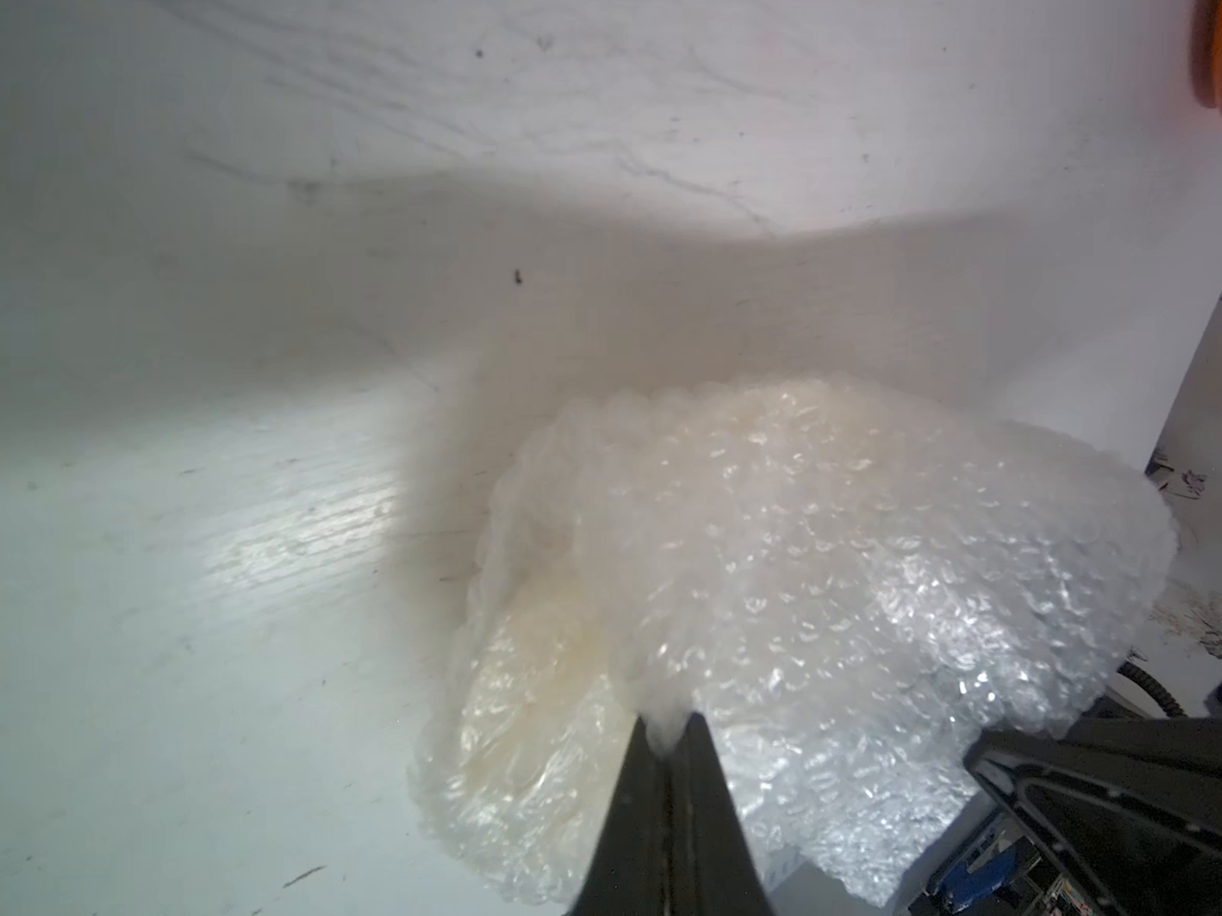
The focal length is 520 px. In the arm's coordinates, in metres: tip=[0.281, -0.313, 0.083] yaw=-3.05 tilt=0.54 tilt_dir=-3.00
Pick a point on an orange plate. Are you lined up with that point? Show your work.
Orange plate: pixel (1221, 48)
Going straight down, the gripper lands at: (545, 529)
Gap right in the picture ≈ 0.312 m
Gap up in the picture ≈ 0.133 m
Picture right, in the arm's axes = (cos(yaw), sin(yaw)) = (cos(-3.05), sin(-3.05)) = (-0.996, -0.091)
Picture up, in the arm's axes = (-sin(yaw), cos(yaw)) = (0.091, -0.996)
Move = gap right × picture right + gap up × picture up = 0.312 × (-0.996, -0.091) + 0.133 × (0.091, -0.996) = (-0.299, -0.161) m
Goal = tip + move = (0.281, -0.313) + (-0.299, -0.161) = (-0.018, -0.474) m
Distance to move = √((-0.299)² + (-0.161)²) = 0.340 m
Lined up (within 0.02 m)? 0.340 ≥ 0.02, so no
